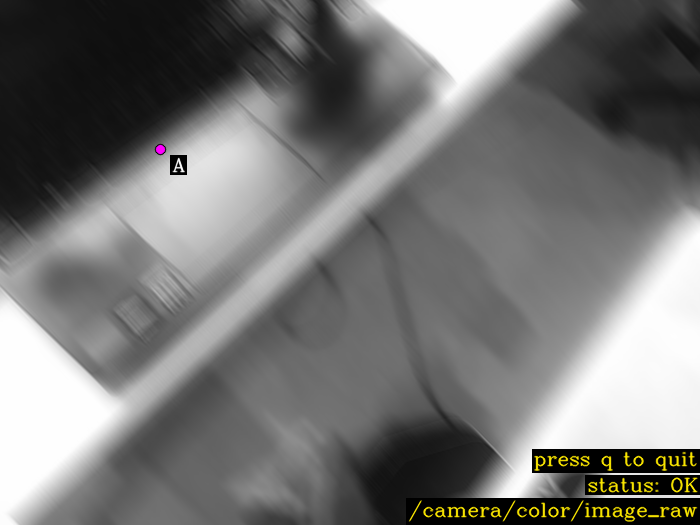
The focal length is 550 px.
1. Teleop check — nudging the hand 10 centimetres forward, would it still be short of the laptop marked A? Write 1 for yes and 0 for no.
1
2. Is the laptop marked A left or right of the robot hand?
left
